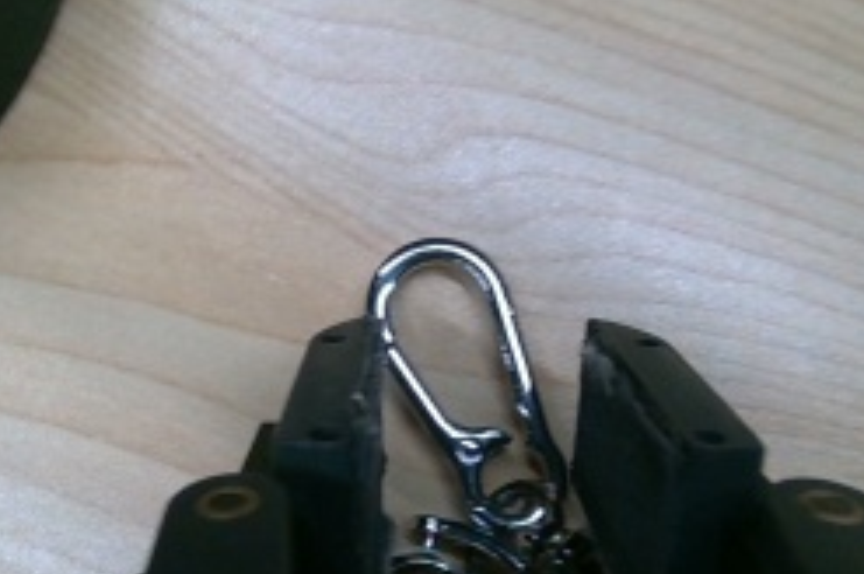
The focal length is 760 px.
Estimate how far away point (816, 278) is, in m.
0.122
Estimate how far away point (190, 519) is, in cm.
6.8
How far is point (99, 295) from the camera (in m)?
0.118
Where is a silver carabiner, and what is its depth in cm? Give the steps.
Pixel: (519, 505)
Endpoints: (420, 413), (530, 368)
Size in pixels = √((530 - 420)² + (413 - 368)²) = 119 px
Actual size ≈ 1.8 cm
Distance = focal length × actual size / size in pixels = 760 × 1.8 / 119 = 11.5 cm
